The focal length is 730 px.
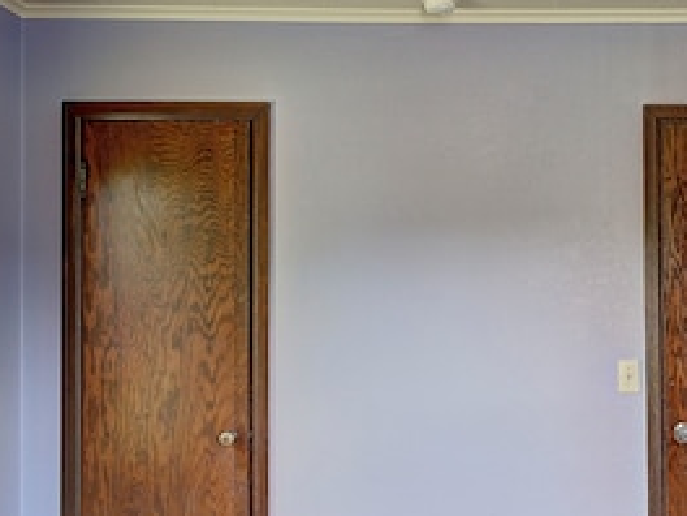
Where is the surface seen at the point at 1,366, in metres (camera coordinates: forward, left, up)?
(2.81, 1.11, -0.37)

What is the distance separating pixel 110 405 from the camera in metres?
2.83

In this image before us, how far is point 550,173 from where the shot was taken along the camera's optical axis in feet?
8.48

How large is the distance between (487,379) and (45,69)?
194 cm

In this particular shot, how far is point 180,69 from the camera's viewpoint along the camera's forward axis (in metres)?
2.86

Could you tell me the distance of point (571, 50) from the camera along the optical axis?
2591 mm

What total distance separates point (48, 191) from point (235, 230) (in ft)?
2.23

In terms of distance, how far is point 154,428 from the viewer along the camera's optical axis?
9.17 feet

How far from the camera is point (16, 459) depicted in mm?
2885

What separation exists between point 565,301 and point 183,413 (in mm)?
1419

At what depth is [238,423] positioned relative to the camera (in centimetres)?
273

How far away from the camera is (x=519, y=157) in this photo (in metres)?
2.61

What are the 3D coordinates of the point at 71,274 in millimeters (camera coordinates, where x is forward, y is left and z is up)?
(2874, 915, -64)

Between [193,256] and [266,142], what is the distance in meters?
0.48

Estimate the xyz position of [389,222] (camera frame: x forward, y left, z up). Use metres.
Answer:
(2.69, -0.18, 0.13)

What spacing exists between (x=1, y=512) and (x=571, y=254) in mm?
2155

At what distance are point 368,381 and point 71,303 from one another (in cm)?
108

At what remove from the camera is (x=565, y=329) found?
100 inches
